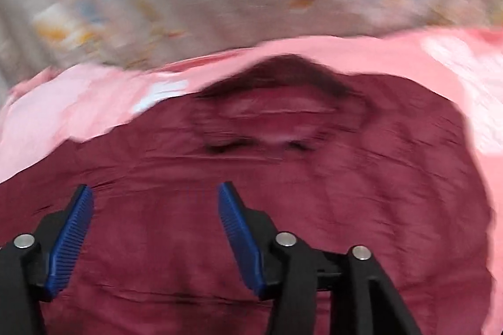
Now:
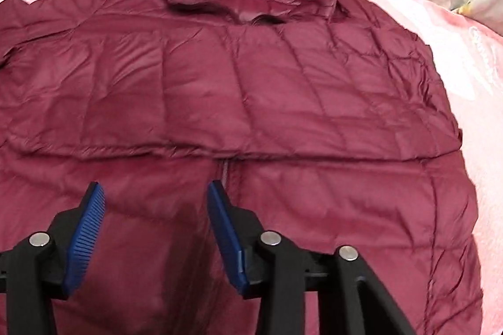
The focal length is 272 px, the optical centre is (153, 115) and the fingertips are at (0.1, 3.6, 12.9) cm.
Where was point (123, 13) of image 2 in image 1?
[167, 156]
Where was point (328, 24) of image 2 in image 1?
[353, 136]
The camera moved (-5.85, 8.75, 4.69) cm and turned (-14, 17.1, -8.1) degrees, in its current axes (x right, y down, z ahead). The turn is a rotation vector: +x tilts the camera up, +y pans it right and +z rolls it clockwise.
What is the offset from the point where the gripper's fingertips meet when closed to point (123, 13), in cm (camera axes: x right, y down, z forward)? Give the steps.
Match in image 1: (167, 156)
Lens distortion: too large to triangulate
Depth ~ 32.4 cm
Right of the camera ~ -3.8 cm
Down from the camera ~ -12.9 cm
Offset = (right, down, depth) - fingertips = (-3.8, -12.9, 32.4) - (0.1, 3.6, 12.9) = (-3.9, -16.5, 19.5) cm
If I closed now, would that point be between the fingertips? no
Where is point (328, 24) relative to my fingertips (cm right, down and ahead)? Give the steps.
Match in image 1: (353, 136)
Lens distortion: noticeable, but triangulation still works here
With the camera's turn undone = (353, 136) rotated by (14, -17.1, 8.1) degrees = (248, 90)
Disparity in x = 248 - 328 = -80 px
Pixels from centre = 248 - 153 = 95 px
Depth = (focal length * move right - pixels from centre * move ahead) / disparity = (272 * (-5.85) - 95 * 4.69) / (-80) = (-1591.2 - 445.55) / (-80) = -2036.75 / (-80) = 25.5 cm
Right of the camera ~ 20.3 cm
Down from the camera ~ -10.6 cm
Offset = (right, down, depth) - fingertips = (20.3, -10.6, 25.5) - (0.1, 3.6, 12.9) = (20.2, -14.2, 12.6) cm
If I closed now, would that point be between the fingertips? no
